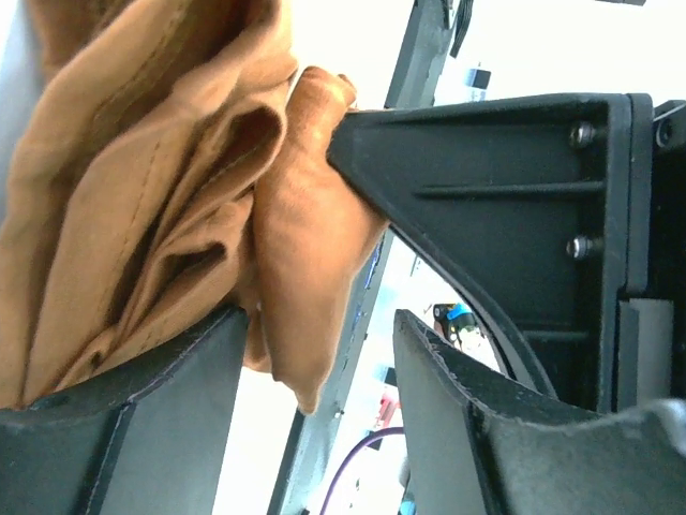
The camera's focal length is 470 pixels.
Check which of the spot at pixel (x=21, y=244) and the spot at pixel (x=639, y=320) is farther from the camera.
spot at pixel (x=639, y=320)
From where this photo was taken, how far away is the spot at pixel (x=188, y=318), in centimetres?
11.6
How far would I have to move to get from the spot at pixel (x=639, y=320) to the spot at pixel (x=21, y=244) in a straight line, in centimetres?
13.4
How far is the spot at pixel (x=473, y=212) from me, looking through this camera, in centimetres?
13.3
Find the distance between the spot at pixel (x=319, y=217) and the camera. Give it in centimetres.
12.7
What depth does the camera see the spot at pixel (x=183, y=209) at, in centimetres?
10.8
